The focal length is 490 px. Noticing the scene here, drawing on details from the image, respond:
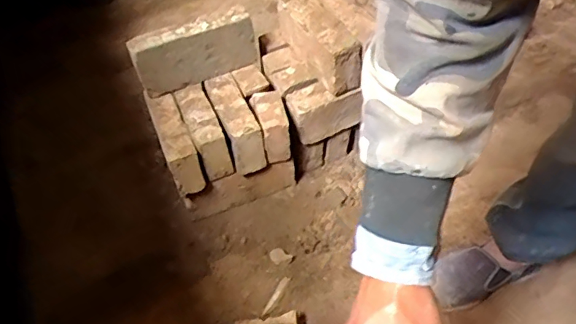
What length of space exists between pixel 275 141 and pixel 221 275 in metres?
0.289

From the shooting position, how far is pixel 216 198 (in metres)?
1.052

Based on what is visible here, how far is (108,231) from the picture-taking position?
103.1 centimetres

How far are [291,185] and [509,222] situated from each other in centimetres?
46.2

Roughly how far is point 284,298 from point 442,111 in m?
0.674

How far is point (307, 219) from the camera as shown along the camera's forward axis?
1.061m

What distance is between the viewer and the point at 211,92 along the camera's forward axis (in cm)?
104.0

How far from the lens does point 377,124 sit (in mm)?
387

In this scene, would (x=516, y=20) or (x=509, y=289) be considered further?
(x=509, y=289)

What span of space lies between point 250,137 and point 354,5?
0.348m

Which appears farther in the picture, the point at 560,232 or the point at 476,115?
the point at 560,232

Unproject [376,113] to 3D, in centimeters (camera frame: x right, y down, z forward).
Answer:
(6.7, -3.7, 37.8)

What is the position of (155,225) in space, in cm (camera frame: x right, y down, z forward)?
(-29.1, 13.9, 107.8)

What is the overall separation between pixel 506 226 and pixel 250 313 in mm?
489

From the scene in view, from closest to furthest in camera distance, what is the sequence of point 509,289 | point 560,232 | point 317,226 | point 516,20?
point 516,20, point 560,232, point 509,289, point 317,226

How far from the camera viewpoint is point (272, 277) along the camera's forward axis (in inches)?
38.18

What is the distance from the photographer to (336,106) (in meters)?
1.005

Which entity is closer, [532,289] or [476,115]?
[476,115]

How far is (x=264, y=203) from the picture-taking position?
43.73 inches

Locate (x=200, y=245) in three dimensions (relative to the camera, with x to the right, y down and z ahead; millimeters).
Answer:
(-184, 176, 1034)

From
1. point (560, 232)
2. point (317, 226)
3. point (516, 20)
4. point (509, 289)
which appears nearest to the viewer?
point (516, 20)

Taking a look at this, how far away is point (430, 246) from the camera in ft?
1.265

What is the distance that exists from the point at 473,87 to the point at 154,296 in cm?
77.6
